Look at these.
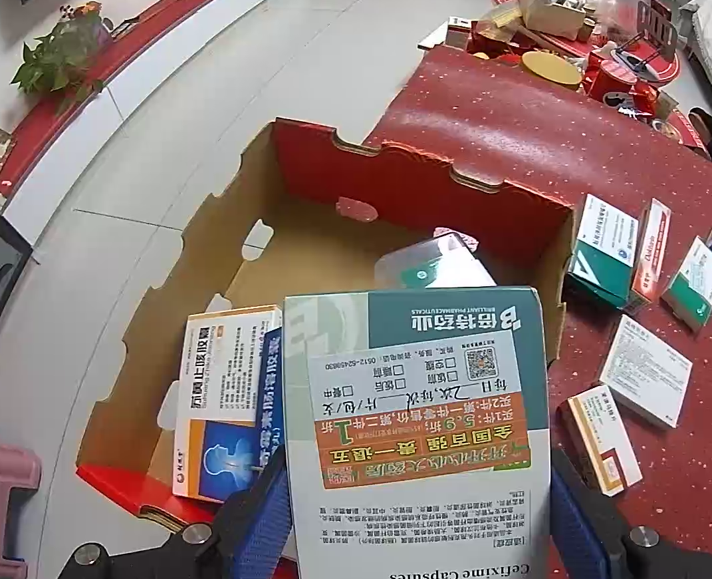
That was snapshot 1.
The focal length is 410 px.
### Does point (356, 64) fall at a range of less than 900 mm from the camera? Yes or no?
No

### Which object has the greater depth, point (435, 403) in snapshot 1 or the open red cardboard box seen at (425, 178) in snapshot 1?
The open red cardboard box seen at (425, 178) in snapshot 1

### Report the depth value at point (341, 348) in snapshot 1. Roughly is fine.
109 mm

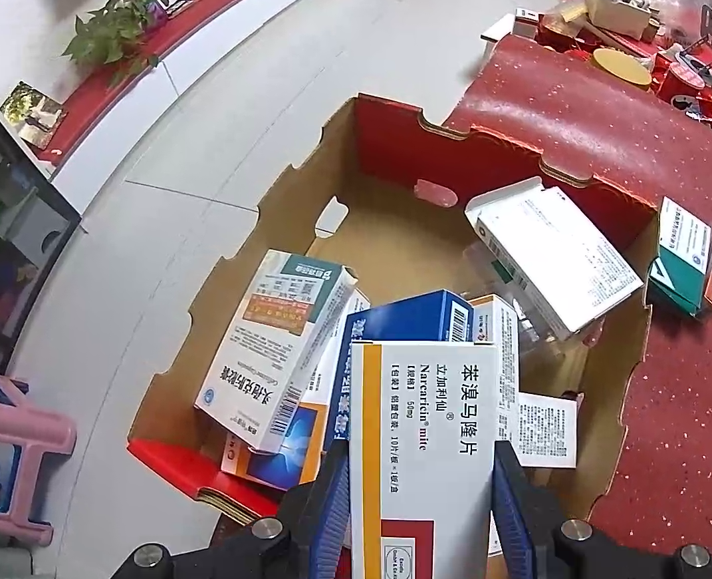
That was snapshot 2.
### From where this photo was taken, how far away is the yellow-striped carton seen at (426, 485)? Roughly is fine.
99 mm

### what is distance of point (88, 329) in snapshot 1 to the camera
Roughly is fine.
923 mm

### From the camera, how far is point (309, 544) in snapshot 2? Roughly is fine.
70 mm

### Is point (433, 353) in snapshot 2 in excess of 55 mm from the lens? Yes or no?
Yes

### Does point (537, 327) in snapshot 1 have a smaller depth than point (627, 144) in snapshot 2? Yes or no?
Yes

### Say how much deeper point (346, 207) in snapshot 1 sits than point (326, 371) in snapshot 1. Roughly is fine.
244 mm

